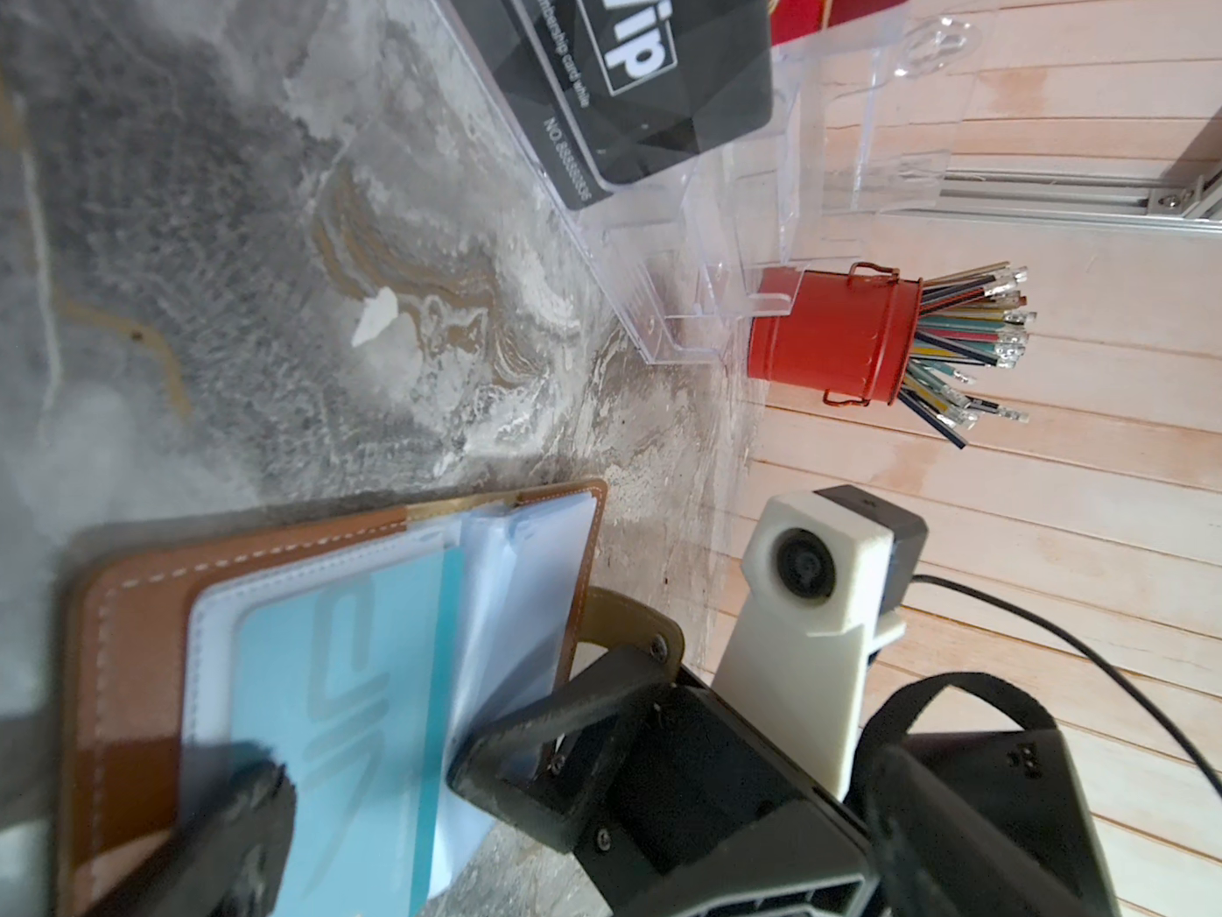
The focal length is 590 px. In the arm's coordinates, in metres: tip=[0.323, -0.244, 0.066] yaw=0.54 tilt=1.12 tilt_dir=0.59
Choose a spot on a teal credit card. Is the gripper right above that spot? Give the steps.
Teal credit card: at (343, 655)
Where the gripper would land: (352, 695)
Gap right in the picture ≈ -0.001 m
Gap up in the picture ≈ 0.009 m
Picture right, in the arm's axes = (cos(yaw), sin(yaw)) = (cos(0.54), sin(0.54)) = (0.858, 0.514)
Picture up, in the arm's axes = (-sin(yaw), cos(yaw)) = (-0.514, 0.858)
Move = gap right * picture right + gap up * picture up = -0.001 * (0.858, 0.514) + 0.009 * (-0.514, 0.858) = (-0.005, 0.007) m
Goal = tip + move = (0.323, -0.244) + (-0.005, 0.007) = (0.318, -0.237) m
Distance to move = sqrt((-0.005)^2 + 0.007^2) = 0.009 m
Lined up (within 0.02 m)? 0.009 < 0.02, so yes
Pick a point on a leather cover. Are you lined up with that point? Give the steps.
Leather cover: at (128, 618)
Where the gripper would land: (352, 695)
Gap right in the picture ≈ -0.029 m
Gap up in the picture ≈ 0.036 m
Picture right, in the arm's axes = (cos(yaw), sin(yaw)) = (cos(0.54), sin(0.54)) = (0.858, 0.514)
Picture up, in the arm's axes = (-sin(yaw), cos(yaw)) = (-0.514, 0.858)
Move = gap right * picture right + gap up * picture up = -0.029 * (0.858, 0.514) + 0.036 * (-0.514, 0.858) = (-0.043, 0.016) m
Goal = tip + move = (0.323, -0.244) + (-0.043, 0.016) = (0.280, -0.228) m
Distance to move = sqrt((-0.043)^2 + 0.016^2) = 0.046 m
Lined up (within 0.02 m)? 0.046 >= 0.02, so no
